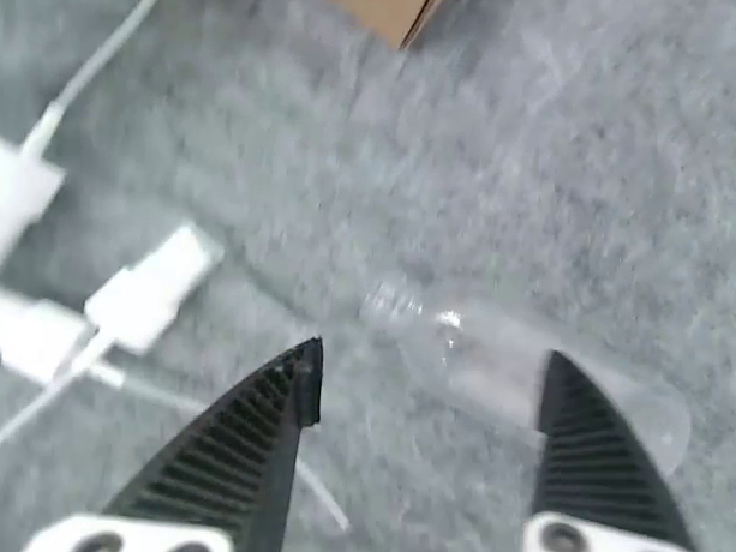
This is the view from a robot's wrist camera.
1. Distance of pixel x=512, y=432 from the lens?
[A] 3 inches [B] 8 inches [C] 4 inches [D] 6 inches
[B] 8 inches
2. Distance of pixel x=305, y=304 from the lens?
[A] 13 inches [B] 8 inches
[B] 8 inches
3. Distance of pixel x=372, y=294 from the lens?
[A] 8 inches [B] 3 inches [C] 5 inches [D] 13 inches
[A] 8 inches
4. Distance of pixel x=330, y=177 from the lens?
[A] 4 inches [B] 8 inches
[B] 8 inches
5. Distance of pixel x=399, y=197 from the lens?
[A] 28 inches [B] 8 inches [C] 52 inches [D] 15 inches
[B] 8 inches
